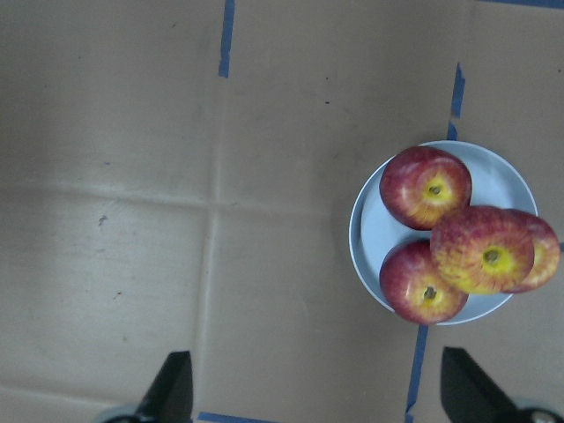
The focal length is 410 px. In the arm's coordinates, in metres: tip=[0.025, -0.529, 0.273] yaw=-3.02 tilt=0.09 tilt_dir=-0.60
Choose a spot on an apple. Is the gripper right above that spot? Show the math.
Apple: pixel (426, 182)
Going straight down, the gripper lands at: (312, 256)
Error right in the image: about 0.097 m
Error up in the image: about 0.075 m
Image right, in the arm's axes = (cos(yaw), sin(yaw)) = (cos(-3.02), sin(-3.02)) = (-0.993, -0.121)
Image up, in the arm's axes = (-sin(yaw), cos(yaw)) = (0.121, -0.993)
Move = error right * image right + error up * image up = 0.097 * (-0.993, -0.121) + 0.075 * (0.121, -0.993) = (-0.087, -0.086) m
Goal = tip + move = (0.025, -0.529) + (-0.087, -0.086) = (-0.062, -0.615) m
Distance to move = sqrt((-0.087)^2 + (-0.086)^2) = 0.122 m
Lined up (within 0.02 m)? 0.122 >= 0.02, so no
